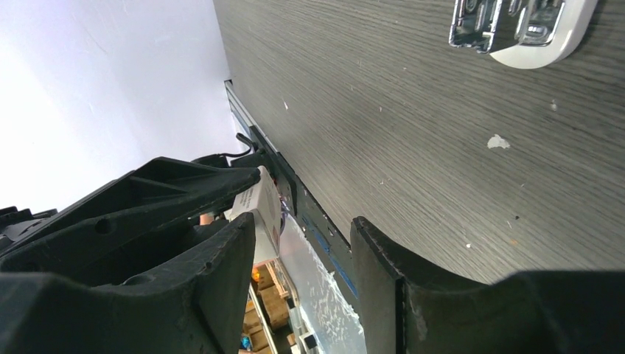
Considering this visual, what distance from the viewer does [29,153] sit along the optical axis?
2.098 ft

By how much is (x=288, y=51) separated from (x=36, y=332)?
31.5 cm

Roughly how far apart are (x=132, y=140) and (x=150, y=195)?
620 mm

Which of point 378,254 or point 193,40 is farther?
point 193,40

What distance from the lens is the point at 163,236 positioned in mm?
207

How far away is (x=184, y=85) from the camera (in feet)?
2.315

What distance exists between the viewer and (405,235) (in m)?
0.225

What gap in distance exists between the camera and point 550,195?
117 mm

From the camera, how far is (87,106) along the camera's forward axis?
640mm

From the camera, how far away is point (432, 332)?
0.183 feet

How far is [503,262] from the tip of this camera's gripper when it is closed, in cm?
9.8

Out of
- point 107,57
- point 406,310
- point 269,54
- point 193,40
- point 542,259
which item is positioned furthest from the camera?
point 193,40

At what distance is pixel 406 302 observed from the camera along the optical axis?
0.212 feet

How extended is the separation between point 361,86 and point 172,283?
0.181 metres

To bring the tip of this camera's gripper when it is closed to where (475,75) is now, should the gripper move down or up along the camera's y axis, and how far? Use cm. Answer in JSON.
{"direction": "up", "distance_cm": 6.1}

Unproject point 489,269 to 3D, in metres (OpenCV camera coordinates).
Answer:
(0.092, 0.045, 0.160)

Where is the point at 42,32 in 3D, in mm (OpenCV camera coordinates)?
(-462, -257, 548)

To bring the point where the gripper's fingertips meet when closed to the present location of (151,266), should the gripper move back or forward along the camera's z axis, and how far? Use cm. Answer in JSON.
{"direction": "forward", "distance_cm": 5.1}

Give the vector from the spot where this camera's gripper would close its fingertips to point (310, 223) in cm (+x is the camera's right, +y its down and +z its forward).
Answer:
(0.6, 4.1, 30.2)

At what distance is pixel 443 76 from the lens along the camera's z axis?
5.75 inches

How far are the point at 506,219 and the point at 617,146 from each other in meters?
0.053

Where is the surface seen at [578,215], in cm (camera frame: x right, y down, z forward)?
(9.5, 1.2, 11.1)

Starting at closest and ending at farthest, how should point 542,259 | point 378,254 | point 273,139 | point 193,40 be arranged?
1. point 378,254
2. point 542,259
3. point 273,139
4. point 193,40

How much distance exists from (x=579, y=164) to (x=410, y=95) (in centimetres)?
8.5

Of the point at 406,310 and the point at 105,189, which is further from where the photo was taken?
the point at 105,189

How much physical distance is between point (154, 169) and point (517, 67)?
198 millimetres

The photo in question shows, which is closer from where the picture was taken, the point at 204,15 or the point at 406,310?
the point at 406,310
